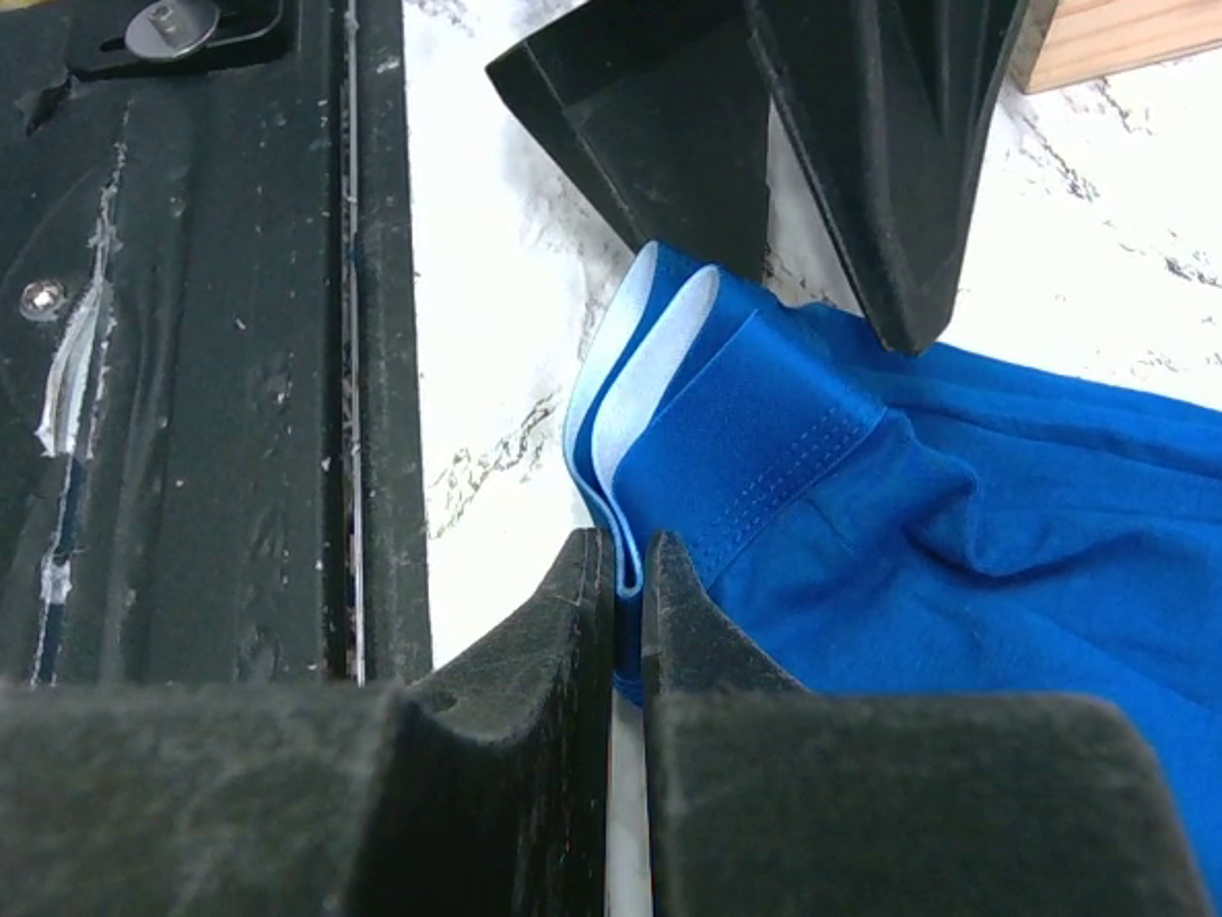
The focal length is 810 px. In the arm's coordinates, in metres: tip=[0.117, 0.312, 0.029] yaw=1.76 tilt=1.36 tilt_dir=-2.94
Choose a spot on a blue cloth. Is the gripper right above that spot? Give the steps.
Blue cloth: at (940, 522)
Where the gripper would land: (645, 587)
Error right in the picture ≈ 0.057 m
Error up in the picture ≈ 0.004 m
Picture right, in the arm's axes = (cos(yaw), sin(yaw)) = (cos(1.76), sin(1.76)) = (-0.188, 0.982)
Picture up, in the arm's axes = (-sin(yaw), cos(yaw)) = (-0.982, -0.188)
Move = error right × picture right + error up × picture up = 0.057 × (-0.188, 0.982) + 0.004 × (-0.982, -0.188) = (-0.015, 0.055) m
New position = tip + move = (0.117, 0.312) + (-0.015, 0.055) = (0.102, 0.367) m
Distance to move = √((-0.015)² + 0.055²) = 0.057 m
Lined up (within 0.02 m)? 0.057 ≥ 0.02, so no
